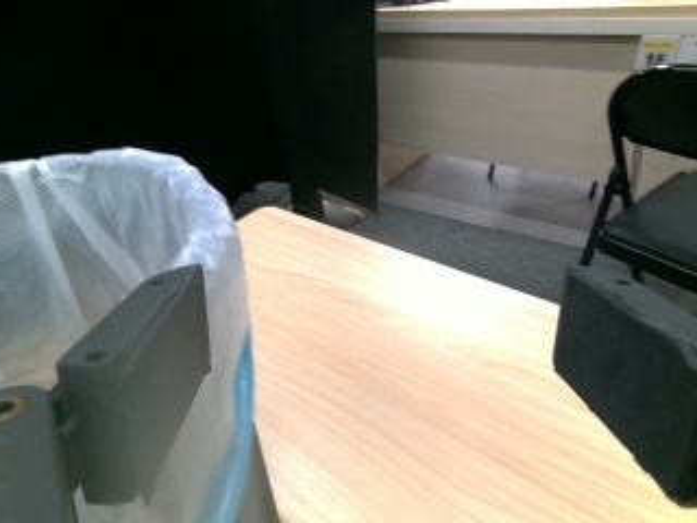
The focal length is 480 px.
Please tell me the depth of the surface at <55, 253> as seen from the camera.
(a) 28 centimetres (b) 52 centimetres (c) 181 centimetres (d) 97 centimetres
a
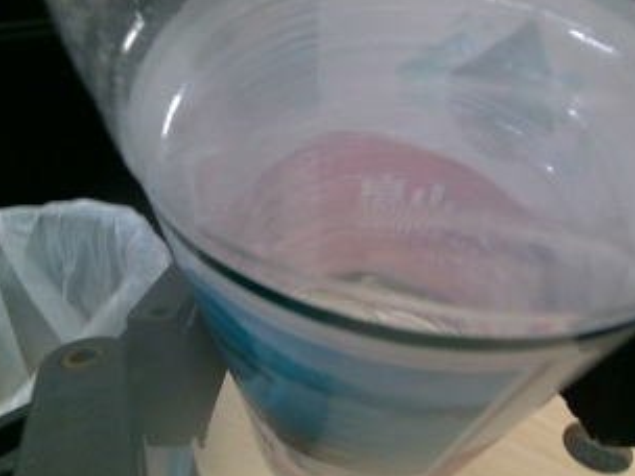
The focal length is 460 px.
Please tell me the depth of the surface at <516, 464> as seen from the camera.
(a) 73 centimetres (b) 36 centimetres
b
